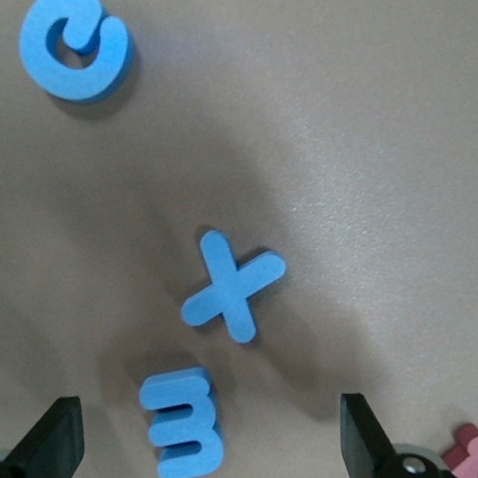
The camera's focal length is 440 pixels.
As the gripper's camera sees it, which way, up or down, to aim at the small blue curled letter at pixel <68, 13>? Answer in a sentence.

It has to go up to point at the small blue curled letter at pixel <68, 13>.

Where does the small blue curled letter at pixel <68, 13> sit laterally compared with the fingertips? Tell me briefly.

1.6in to the left, roughly.

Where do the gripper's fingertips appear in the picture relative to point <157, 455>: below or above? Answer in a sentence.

The gripper's fingertips appear above point <157, 455> in the picture.

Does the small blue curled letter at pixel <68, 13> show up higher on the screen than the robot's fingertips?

Yes.

